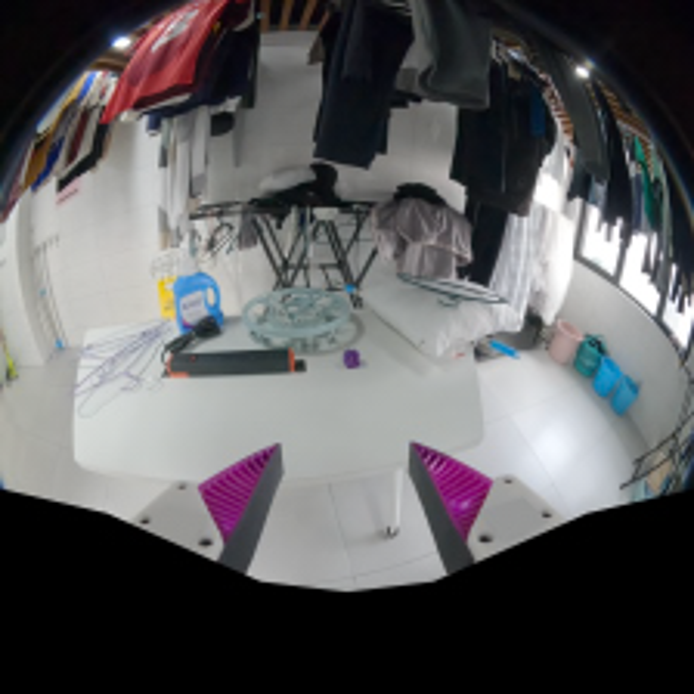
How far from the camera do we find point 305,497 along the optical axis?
3.656 feet

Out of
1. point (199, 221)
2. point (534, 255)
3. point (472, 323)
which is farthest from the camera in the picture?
point (534, 255)

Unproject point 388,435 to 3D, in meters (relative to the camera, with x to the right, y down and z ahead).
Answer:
(0.080, 0.173, 0.502)

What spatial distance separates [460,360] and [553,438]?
149.2cm

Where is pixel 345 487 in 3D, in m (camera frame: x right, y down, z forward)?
(-0.009, 0.683, 1.179)

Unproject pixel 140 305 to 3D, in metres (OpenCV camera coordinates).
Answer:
(-1.641, -0.323, 1.666)

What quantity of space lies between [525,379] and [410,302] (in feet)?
6.348

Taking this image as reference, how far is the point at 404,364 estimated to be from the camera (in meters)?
0.709

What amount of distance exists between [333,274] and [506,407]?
1607mm

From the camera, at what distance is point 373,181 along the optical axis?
5.460 ft

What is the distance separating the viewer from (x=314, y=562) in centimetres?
84.1

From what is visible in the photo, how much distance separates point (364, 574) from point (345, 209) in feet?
5.608

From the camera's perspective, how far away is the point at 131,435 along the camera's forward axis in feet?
1.316

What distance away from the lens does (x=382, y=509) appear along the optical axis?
42.88 inches

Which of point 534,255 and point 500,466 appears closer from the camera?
point 500,466

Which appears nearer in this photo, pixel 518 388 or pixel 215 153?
pixel 215 153

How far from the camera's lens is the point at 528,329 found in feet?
8.451

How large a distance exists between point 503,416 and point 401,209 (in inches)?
59.81

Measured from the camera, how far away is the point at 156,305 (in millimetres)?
1717

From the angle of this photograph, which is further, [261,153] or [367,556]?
[261,153]

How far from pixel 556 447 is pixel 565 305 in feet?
6.559

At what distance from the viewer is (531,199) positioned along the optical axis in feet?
3.639

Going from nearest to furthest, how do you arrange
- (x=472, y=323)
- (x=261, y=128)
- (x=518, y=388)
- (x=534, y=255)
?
(x=472, y=323) → (x=261, y=128) → (x=534, y=255) → (x=518, y=388)
